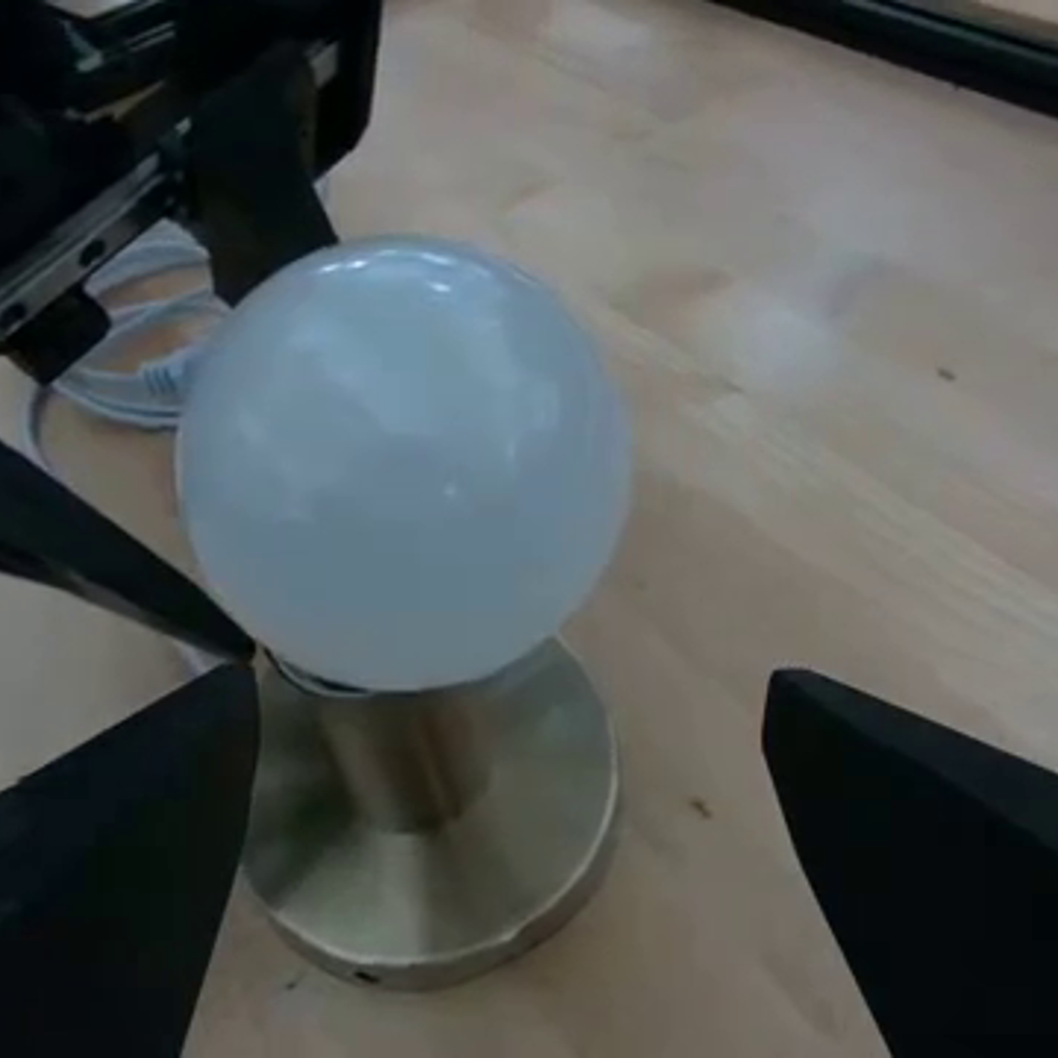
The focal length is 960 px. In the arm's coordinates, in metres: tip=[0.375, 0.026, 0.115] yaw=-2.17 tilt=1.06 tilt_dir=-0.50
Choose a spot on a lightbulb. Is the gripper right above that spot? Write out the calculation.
Lightbulb: pixel (404, 430)
Going straight down, the gripper lands at: (580, 992)
Offset right in the image ~ -0.010 m
Offset up in the image ~ 0.021 m
Image right, in the arm's axes = (cos(yaw), sin(yaw)) = (cos(-2.17), sin(-2.17)) = (-0.564, -0.826)
Image up, in the arm's axes = (-sin(yaw), cos(yaw)) = (0.826, -0.564)
Move = offset right * image right + offset up * image up = -0.010 * (-0.564, -0.826) + 0.021 * (0.826, -0.564) = (0.023, -0.004) m
Goal = tip + move = (0.375, 0.026) + (0.023, -0.004) = (0.398, 0.022) m
Distance to move = sqrt(0.023**2 + (-0.004)**2) = 0.023 m
Lined up (within 0.02 m)? 0.023 >= 0.02, so no
